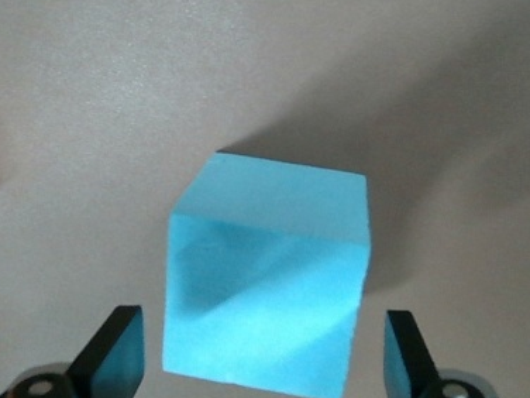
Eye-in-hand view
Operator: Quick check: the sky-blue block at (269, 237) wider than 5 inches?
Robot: No
